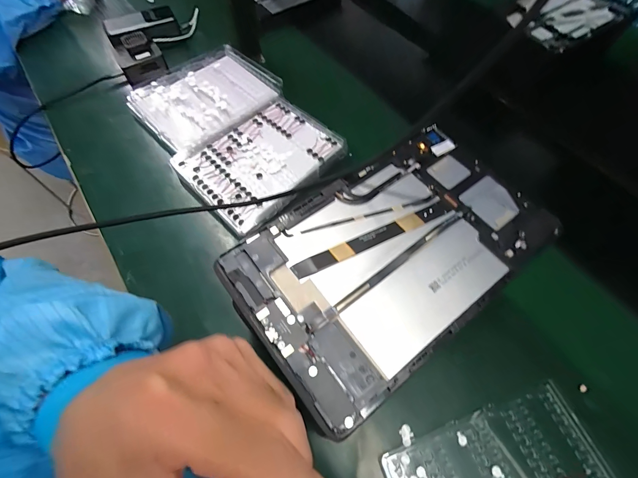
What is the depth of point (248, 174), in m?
0.479
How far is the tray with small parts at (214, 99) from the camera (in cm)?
56.1
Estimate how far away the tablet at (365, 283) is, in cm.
25.1
